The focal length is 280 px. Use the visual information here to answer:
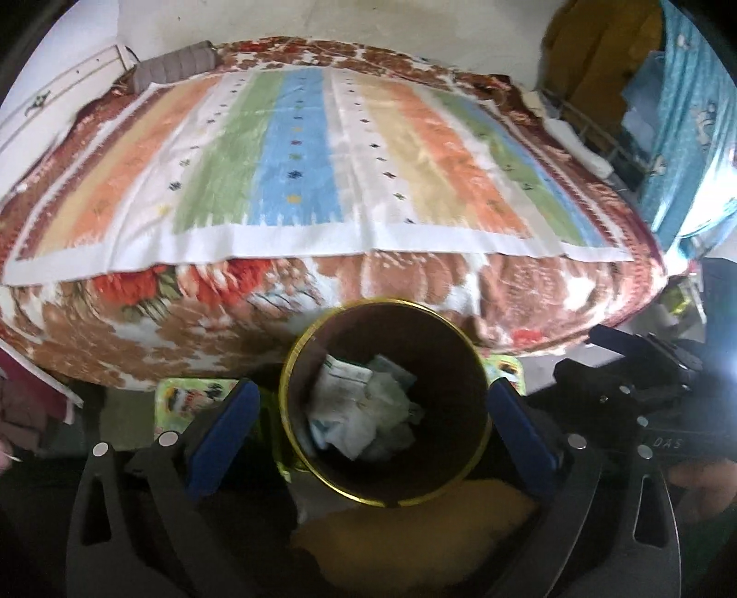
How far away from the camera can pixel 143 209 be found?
27.0 cm

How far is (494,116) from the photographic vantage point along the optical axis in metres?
0.803

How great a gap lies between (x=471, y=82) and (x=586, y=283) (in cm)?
103.8

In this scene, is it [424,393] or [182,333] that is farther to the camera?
[424,393]

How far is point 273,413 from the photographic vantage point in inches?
23.01

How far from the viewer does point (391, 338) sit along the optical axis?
1.356 feet

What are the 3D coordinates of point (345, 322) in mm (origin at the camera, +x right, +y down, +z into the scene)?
(-33, 22, 344)

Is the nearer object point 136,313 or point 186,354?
point 136,313

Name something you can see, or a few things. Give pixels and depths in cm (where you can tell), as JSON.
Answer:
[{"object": "bed", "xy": [323, 160], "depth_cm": 38.8}, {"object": "green-and-white packet", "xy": [359, 410], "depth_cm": 40.4}, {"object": "blue curtain", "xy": [682, 114]}]

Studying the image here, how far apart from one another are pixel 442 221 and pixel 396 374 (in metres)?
0.249

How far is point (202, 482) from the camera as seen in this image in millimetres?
61

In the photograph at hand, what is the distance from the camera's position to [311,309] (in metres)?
0.317

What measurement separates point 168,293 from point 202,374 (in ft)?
0.932

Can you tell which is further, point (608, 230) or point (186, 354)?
point (608, 230)

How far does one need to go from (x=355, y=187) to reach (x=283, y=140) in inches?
7.17

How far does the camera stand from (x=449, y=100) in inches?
29.89

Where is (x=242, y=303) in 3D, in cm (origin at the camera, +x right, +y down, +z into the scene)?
(-14.4, -0.1, 29.1)

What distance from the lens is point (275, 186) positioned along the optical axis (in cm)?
33.6
